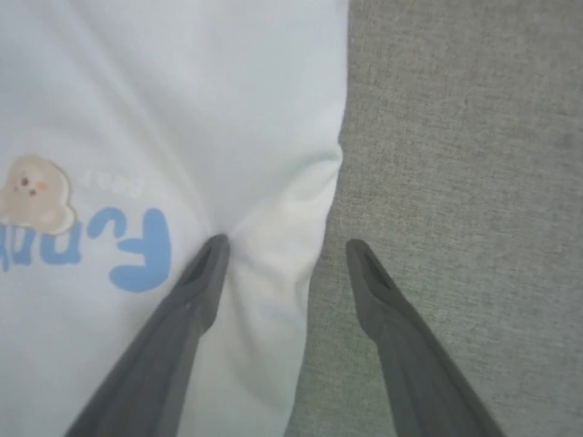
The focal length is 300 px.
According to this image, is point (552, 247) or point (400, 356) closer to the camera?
point (400, 356)

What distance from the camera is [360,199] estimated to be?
110mm

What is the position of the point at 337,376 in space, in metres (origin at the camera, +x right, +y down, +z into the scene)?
(0.017, 0.057, 0.109)

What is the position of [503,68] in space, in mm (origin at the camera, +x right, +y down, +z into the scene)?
(79, -56, 112)

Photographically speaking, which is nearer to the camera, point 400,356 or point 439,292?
point 400,356

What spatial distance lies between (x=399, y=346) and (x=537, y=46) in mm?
124

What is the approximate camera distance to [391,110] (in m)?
0.11

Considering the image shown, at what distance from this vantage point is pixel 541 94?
11.2 cm

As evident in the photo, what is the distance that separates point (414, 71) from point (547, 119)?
2.01 inches

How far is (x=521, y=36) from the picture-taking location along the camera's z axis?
4.47 inches

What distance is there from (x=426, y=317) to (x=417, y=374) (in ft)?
0.16

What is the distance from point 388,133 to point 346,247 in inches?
1.77

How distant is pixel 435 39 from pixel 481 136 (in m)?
0.04

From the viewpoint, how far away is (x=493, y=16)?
11.4 centimetres

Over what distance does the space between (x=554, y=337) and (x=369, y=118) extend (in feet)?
0.34

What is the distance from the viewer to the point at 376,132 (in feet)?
0.37

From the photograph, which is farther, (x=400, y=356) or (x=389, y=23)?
(x=389, y=23)

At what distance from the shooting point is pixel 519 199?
110 millimetres

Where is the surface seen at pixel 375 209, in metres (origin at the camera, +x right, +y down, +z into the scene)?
(0.030, -0.003, 0.110)

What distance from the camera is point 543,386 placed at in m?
0.11

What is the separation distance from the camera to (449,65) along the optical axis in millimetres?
113
